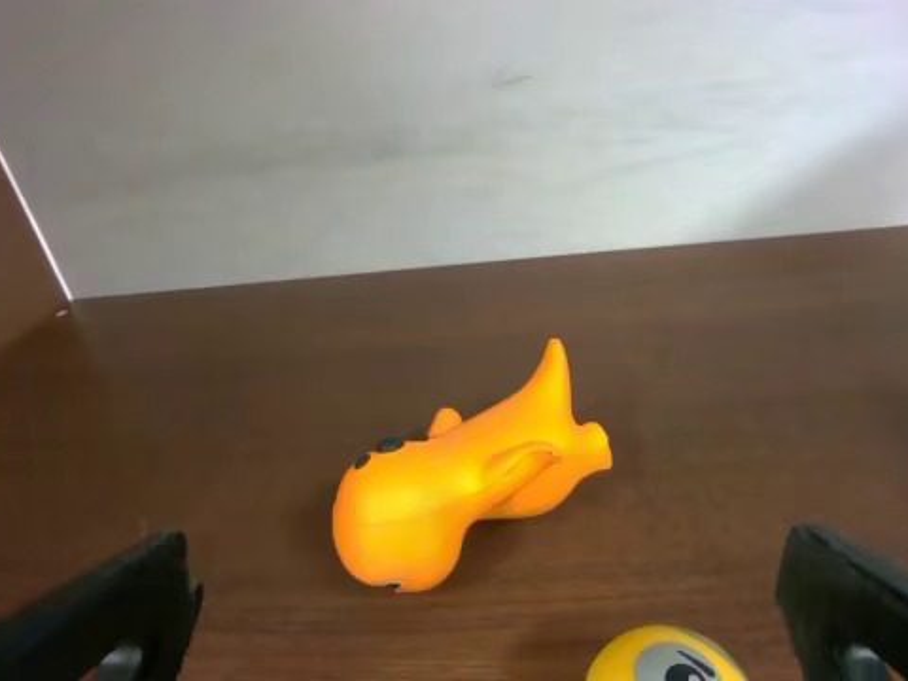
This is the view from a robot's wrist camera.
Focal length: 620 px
<question>If the yellow ball were pushed to the right in the image, would it end up nearer the photo's centre?
A) yes B) no</question>
<answer>B)</answer>
<question>Does dragging the yellow ball rightward take it away from the middle of the image?
A) no B) yes</question>
<answer>B)</answer>
<question>If the yellow ball and the orange whale-like toy were towed in a line straight toward the camera, would the yellow ball be in front?
A) no B) yes</question>
<answer>B)</answer>
<question>With scissors working down from the picture's top, which of the yellow ball or the orange whale-like toy do they reach first?
A) the orange whale-like toy B) the yellow ball</question>
<answer>A)</answer>
<question>If a fog effect that thickens with distance were added to this image, which of the orange whale-like toy or the yellow ball would look more washed out?
A) the orange whale-like toy B) the yellow ball</question>
<answer>A)</answer>
